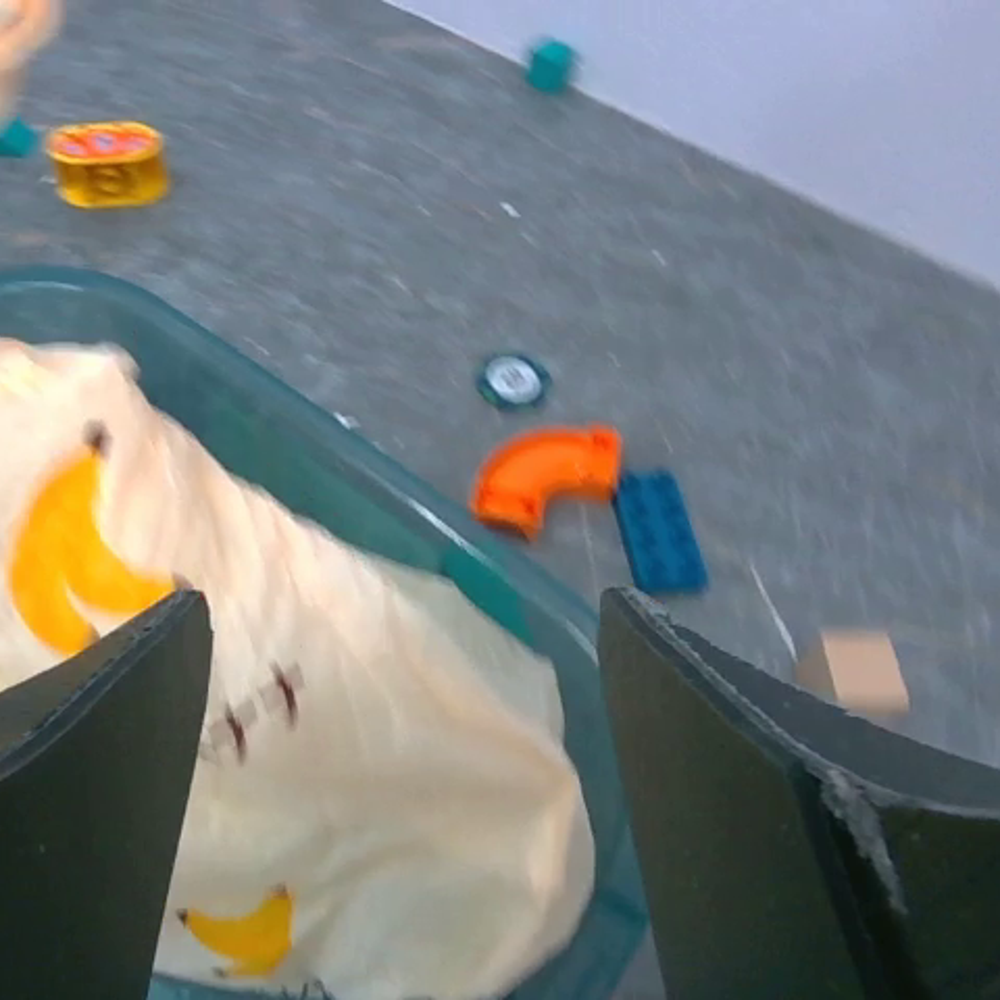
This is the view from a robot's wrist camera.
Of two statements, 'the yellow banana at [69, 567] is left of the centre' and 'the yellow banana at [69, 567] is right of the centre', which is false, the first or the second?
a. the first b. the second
b
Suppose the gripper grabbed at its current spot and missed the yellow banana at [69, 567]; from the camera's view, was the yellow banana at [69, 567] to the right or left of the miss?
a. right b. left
b
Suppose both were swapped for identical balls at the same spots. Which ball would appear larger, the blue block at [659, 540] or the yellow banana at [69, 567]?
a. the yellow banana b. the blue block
a
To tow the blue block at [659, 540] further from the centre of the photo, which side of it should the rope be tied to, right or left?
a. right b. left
a
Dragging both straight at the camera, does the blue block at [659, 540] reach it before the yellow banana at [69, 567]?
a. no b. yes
a
